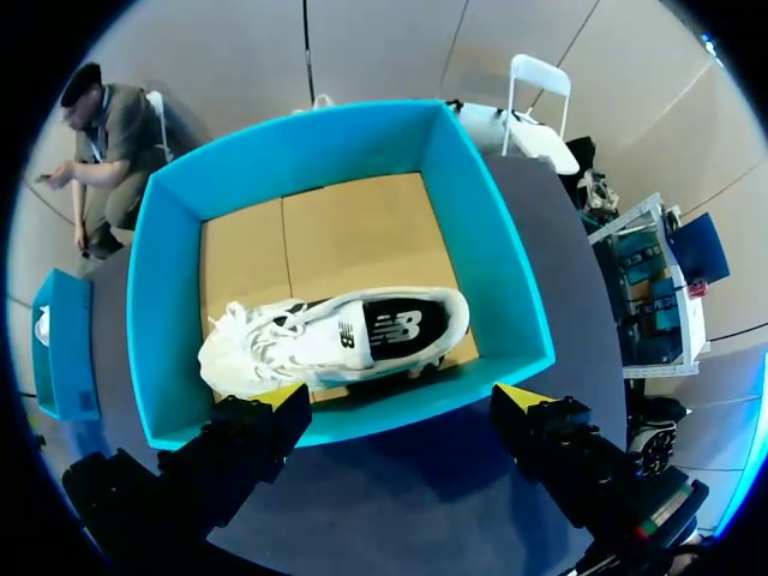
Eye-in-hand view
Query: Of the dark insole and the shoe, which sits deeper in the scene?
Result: the dark insole
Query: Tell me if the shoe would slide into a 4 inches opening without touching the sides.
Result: yes
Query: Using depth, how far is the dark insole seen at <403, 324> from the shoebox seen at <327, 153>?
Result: 8.9 inches
